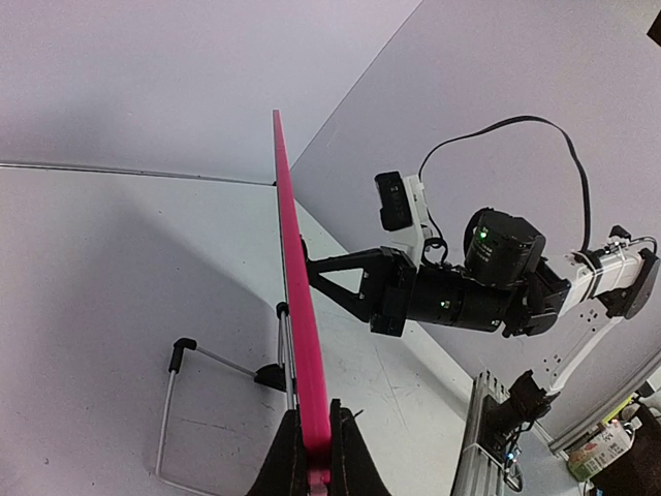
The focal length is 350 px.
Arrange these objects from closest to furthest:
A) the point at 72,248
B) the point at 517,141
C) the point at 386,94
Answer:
1. the point at 72,248
2. the point at 517,141
3. the point at 386,94

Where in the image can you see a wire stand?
[184,344]

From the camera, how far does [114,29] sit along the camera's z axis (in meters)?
0.365

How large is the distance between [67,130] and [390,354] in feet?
2.179

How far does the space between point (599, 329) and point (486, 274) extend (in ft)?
1.117

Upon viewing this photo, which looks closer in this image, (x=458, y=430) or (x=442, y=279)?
(x=442, y=279)

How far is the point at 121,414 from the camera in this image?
24.3cm

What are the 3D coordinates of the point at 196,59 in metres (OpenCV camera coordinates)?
(-0.208, -0.303, 0.507)

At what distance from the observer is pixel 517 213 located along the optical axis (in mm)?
711

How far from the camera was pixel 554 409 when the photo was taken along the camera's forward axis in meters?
0.680

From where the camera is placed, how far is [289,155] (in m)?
0.940

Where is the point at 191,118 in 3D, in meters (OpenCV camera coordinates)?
(-0.242, -0.229, 0.597)

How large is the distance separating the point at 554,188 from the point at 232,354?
2.386 ft

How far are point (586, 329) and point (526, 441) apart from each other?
0.362m

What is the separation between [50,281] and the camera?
288mm

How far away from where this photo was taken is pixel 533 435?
2.197ft

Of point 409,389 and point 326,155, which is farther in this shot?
point 326,155

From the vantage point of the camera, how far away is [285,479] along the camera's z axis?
6.0 cm
